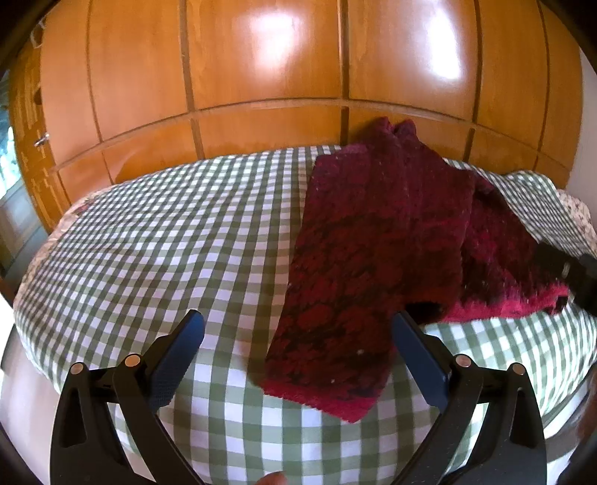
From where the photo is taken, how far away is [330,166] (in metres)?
0.365

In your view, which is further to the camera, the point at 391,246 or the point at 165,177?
the point at 165,177

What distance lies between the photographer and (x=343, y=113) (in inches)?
19.57

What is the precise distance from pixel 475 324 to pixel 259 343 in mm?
207

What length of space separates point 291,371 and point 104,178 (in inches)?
35.02

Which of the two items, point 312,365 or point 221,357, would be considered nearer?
point 312,365

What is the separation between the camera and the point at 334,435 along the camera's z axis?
4.53 inches

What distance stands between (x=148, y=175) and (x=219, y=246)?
41.8 centimetres

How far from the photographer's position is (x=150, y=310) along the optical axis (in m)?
0.201

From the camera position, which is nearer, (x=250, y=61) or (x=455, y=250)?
(x=455, y=250)

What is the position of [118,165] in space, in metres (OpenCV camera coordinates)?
(-0.591, -0.280, 0.558)

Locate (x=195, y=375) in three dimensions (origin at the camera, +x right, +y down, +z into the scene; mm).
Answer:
(-79, 102, 149)

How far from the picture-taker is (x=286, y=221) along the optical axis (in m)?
0.299

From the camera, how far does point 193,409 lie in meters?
0.127

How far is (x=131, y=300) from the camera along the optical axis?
210mm

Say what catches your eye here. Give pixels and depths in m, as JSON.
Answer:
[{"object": "glossy wooden wardrobe", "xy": [268, 67], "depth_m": 0.417}, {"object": "fuzzy dark red garment", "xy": [377, 246], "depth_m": 0.166}, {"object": "green-and-white checked bed cover", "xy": [168, 243], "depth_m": 0.285}]

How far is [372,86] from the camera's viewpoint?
1.443 ft

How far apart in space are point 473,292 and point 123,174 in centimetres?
90.4
